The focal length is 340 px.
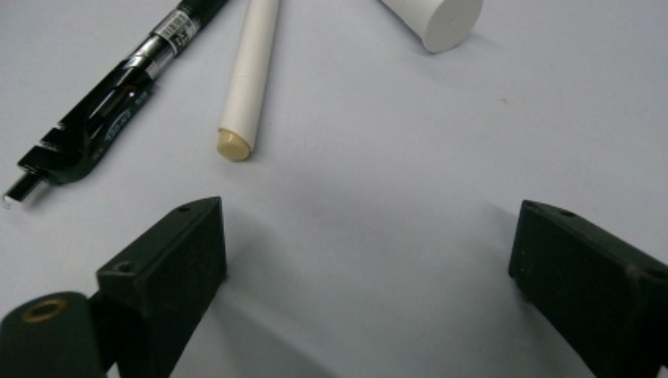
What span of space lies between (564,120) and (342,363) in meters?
0.117

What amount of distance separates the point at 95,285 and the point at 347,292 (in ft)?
0.232

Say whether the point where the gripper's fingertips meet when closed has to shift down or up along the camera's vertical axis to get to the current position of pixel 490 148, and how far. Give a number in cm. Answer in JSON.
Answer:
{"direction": "up", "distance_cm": 2.1}

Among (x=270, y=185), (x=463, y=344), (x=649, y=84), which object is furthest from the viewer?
(x=649, y=84)

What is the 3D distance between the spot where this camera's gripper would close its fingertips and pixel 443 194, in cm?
2.8

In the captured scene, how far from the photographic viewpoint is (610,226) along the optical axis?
10.7 cm

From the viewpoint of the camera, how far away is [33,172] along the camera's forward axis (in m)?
0.107

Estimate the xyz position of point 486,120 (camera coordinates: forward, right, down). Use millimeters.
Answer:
(127, 57, -26)

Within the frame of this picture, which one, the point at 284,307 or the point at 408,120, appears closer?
the point at 284,307

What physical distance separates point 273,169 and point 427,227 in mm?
54

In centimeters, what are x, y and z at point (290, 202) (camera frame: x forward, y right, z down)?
(11.1, -1.4, 0.4)

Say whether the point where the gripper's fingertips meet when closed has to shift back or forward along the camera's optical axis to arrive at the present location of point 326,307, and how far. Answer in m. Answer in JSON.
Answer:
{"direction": "back", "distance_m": 0.017}

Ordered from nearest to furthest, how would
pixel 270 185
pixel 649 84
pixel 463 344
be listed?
pixel 463 344 → pixel 270 185 → pixel 649 84

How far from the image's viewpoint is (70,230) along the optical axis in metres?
0.105

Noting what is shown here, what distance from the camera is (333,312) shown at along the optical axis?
9.5 centimetres

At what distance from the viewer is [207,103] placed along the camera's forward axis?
13.1 centimetres

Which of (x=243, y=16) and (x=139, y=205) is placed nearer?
(x=139, y=205)

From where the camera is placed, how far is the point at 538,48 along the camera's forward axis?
147mm

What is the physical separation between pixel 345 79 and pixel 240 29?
0.056 meters

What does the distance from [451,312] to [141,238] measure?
0.080 meters

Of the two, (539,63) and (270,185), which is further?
(539,63)

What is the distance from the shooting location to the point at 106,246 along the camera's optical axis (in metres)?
0.103

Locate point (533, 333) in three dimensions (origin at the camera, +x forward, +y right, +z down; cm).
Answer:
(9.2, 5.4, 3.9)

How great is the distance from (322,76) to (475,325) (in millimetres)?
103

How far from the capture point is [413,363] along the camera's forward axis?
0.291ft

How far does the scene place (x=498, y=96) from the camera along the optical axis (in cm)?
13.3

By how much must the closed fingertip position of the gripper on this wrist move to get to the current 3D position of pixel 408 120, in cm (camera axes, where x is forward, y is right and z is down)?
(1.5, 1.9, -3.2)
